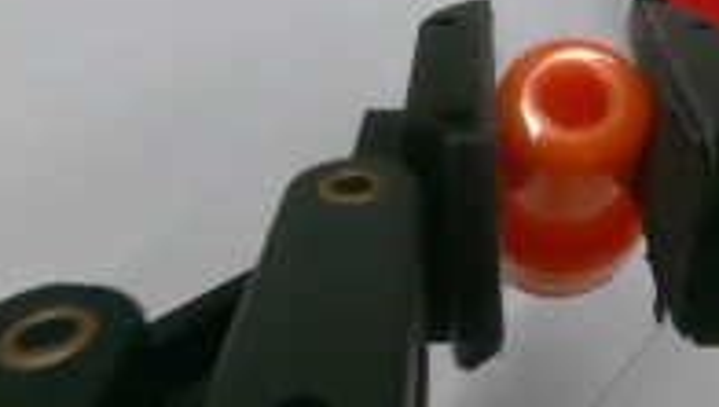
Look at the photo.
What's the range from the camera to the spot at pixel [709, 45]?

3.7 inches

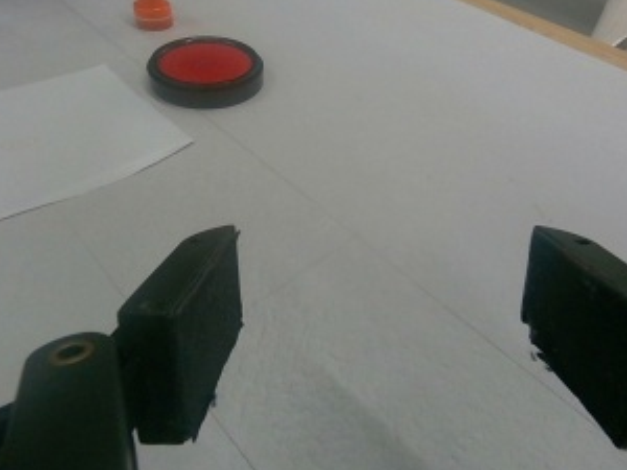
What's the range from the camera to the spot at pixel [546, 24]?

17.5 inches

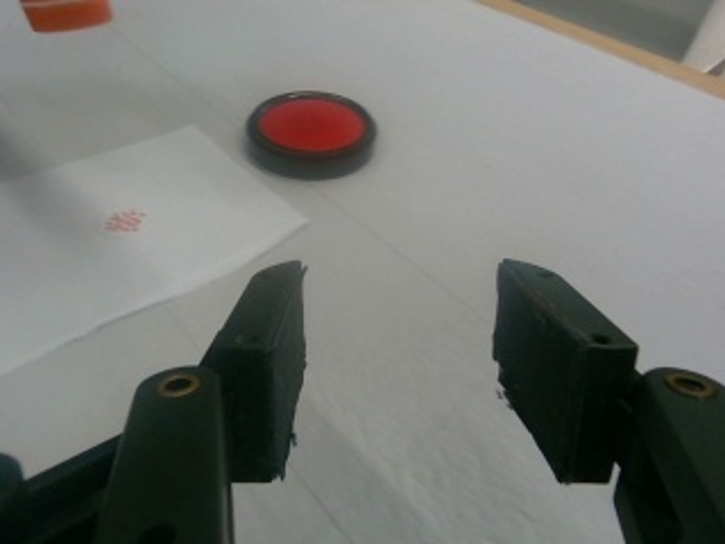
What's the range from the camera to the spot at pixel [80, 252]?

7.9 inches

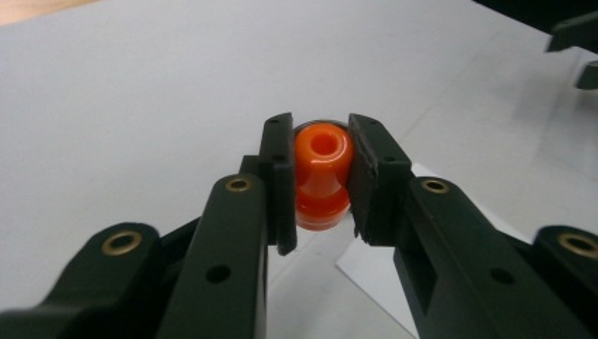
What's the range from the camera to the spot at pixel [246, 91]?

9.7 inches

